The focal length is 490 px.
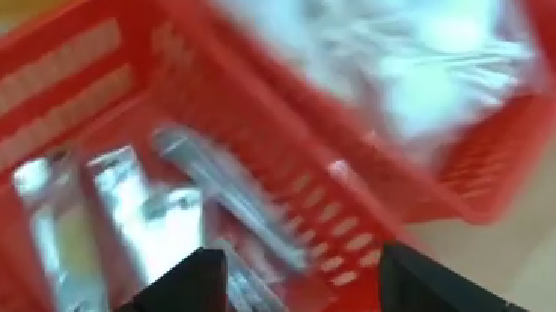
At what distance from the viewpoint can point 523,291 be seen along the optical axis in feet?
0.694

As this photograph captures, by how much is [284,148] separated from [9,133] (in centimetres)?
10.3

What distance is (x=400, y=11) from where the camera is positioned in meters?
0.171

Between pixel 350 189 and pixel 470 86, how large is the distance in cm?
6.8

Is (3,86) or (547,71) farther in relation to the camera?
(547,71)

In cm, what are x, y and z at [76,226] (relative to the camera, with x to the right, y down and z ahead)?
(-7.8, 2.7, 18.4)

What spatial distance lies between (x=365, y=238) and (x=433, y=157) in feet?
0.152

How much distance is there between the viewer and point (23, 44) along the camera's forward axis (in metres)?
0.160

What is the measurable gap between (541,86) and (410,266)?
14.7 centimetres

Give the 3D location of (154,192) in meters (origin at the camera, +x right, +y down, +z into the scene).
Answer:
(-0.050, 0.015, 0.194)

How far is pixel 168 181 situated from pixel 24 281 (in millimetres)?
66

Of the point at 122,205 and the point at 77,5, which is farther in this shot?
the point at 122,205

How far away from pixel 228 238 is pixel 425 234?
0.289ft

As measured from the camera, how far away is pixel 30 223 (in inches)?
7.27

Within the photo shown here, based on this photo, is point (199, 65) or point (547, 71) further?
point (547, 71)

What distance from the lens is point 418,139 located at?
174 millimetres

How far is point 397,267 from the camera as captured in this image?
9.4 centimetres

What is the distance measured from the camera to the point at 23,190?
18.6 cm

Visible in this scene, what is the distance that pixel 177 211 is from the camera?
7.40 inches

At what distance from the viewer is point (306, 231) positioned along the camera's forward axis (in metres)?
0.182

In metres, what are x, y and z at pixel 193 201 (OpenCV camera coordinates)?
(-0.033, 0.018, 0.188)
